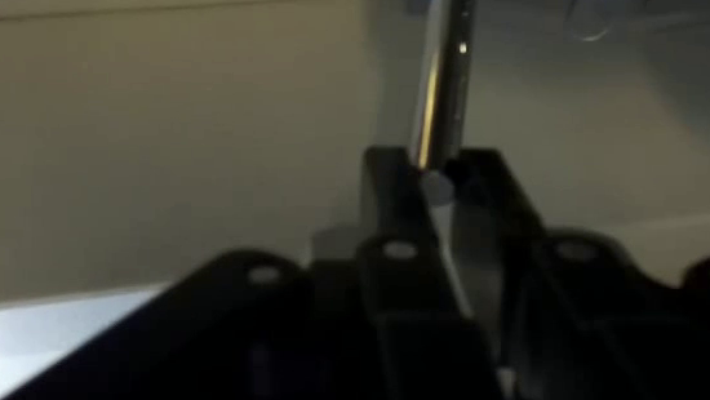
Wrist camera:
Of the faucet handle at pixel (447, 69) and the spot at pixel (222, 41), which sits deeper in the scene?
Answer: The spot at pixel (222, 41).
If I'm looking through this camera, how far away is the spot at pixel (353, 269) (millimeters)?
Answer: About 135 mm.
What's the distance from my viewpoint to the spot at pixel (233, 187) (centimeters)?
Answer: About 22.7 cm.
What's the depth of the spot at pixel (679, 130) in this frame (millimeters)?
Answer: About 264 mm.
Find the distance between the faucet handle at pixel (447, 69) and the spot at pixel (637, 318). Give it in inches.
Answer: About 3.2 in.
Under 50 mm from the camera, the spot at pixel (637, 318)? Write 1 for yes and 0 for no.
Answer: 0
